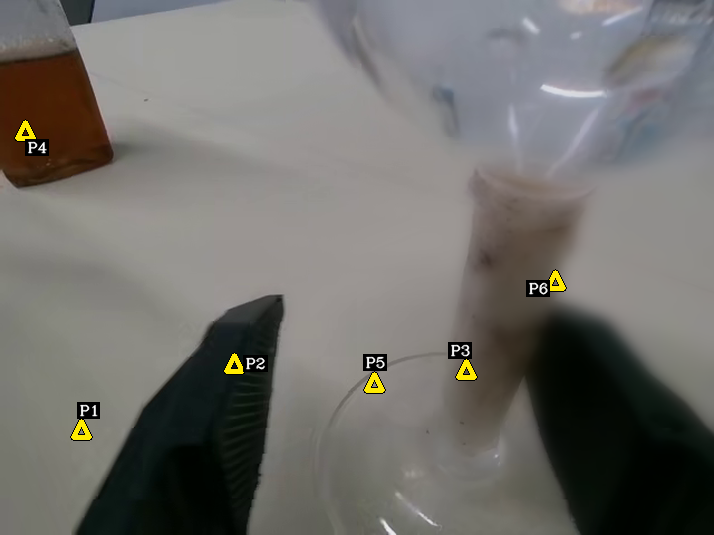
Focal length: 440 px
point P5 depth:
4.9 inches
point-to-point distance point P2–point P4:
9.4 inches
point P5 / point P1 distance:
3.1 inches
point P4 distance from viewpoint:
9.0 inches
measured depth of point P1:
4.6 inches
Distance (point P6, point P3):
1.0 inches
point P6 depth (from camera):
2.9 inches
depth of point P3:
3.4 inches
